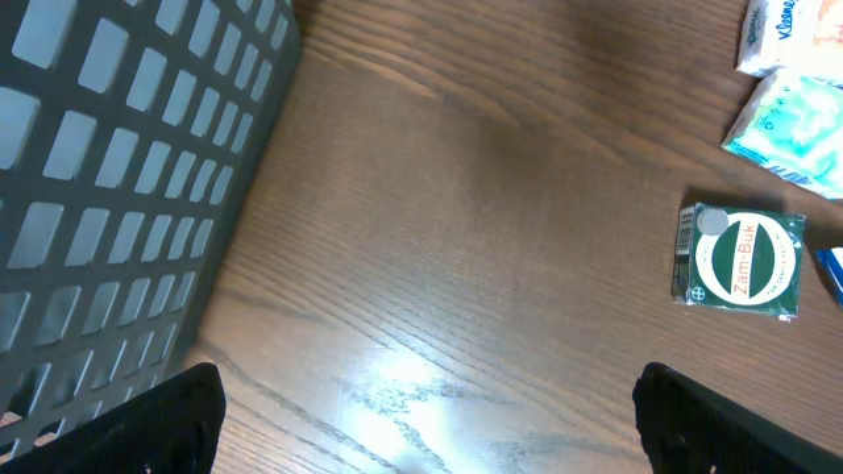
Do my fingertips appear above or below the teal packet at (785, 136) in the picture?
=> In the picture, the fingertips are below the teal packet at (785, 136).
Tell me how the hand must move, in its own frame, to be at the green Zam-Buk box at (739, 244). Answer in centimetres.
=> Go 19.1 cm to the right, 4.4 cm down and 15.8 cm forward.
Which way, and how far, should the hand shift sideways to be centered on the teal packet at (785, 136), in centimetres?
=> Looks like 21.6 cm to the right.
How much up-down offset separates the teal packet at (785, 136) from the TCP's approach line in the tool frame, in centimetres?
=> The teal packet at (785, 136) is 1.6 cm up.
